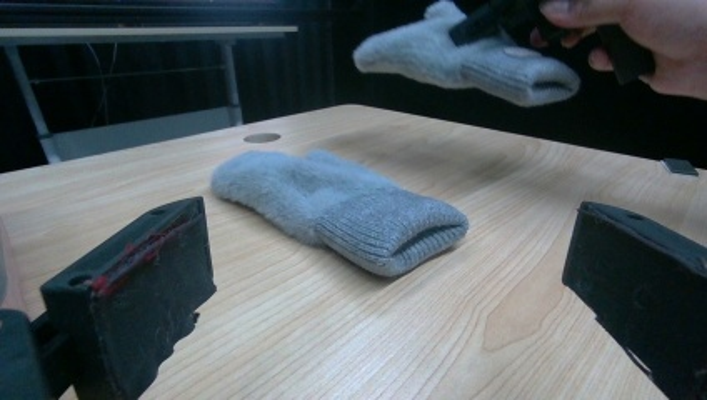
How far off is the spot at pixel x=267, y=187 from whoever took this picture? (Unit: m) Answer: Approximately 0.273 m
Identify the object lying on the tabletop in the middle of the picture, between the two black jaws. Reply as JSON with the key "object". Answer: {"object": "grey mitten"}
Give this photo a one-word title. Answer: Mittens
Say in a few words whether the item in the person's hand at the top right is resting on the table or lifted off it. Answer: Lifted off the table
